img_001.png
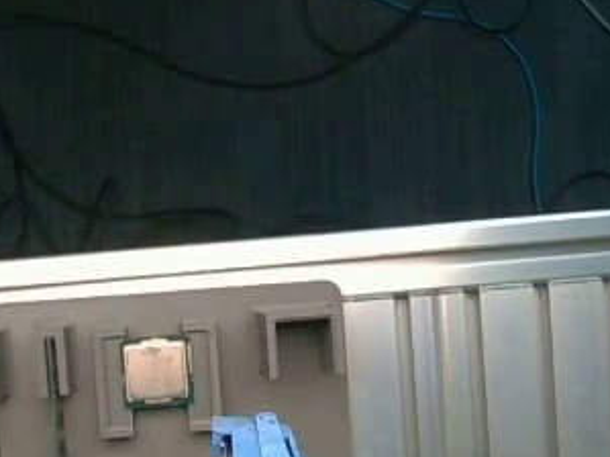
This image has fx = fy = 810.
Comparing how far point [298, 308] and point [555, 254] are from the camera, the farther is point [555, 254].
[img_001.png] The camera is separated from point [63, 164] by 1249 mm.
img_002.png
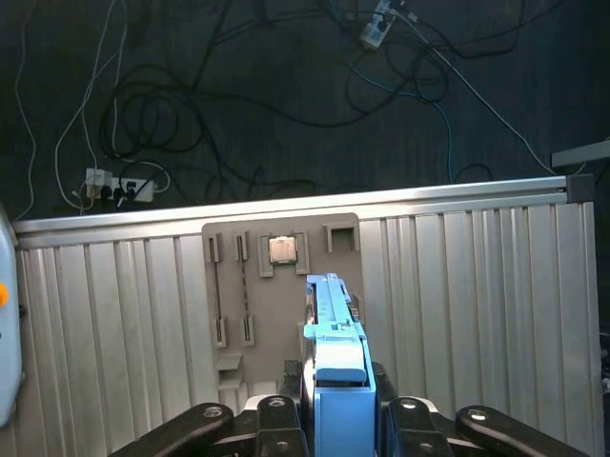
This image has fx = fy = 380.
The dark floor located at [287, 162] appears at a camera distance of 1326 mm.
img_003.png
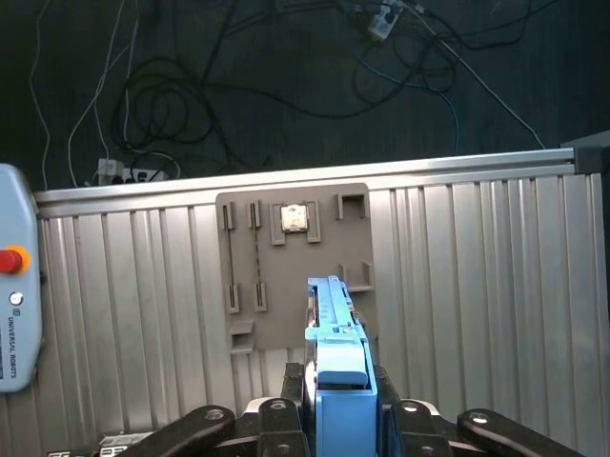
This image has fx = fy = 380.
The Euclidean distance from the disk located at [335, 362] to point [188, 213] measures 433 mm.
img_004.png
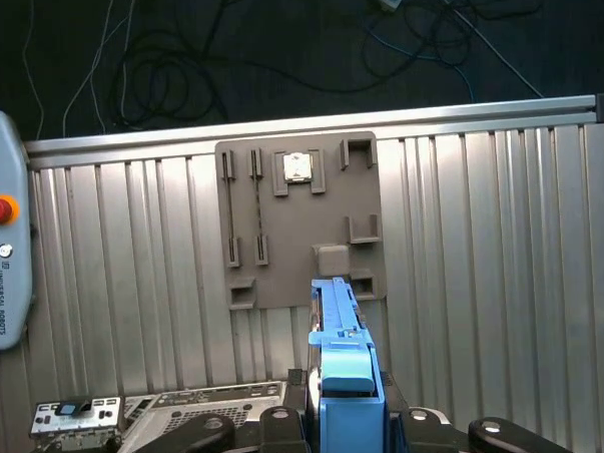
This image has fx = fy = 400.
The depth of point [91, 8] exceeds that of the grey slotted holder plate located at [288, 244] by 830 mm.
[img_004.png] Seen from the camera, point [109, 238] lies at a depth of 521 mm.
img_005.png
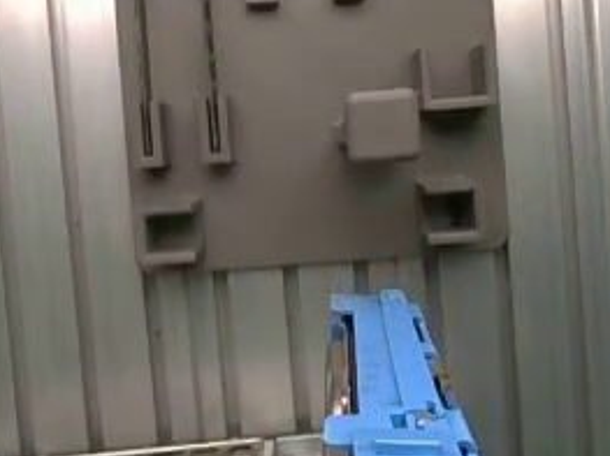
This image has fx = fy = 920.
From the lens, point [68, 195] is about 520 mm away.
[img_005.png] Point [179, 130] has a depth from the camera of 505 mm.
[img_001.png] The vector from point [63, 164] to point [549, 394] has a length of 957 mm.
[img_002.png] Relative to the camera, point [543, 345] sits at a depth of 525 mm.
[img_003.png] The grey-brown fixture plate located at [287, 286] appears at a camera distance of 513 mm.
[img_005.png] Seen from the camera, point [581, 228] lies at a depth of 515 mm.
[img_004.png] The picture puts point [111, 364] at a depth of 524 mm.
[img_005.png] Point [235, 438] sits 524 mm from the camera.
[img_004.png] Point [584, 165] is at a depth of 514 mm.
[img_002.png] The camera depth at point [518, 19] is 1326 mm.
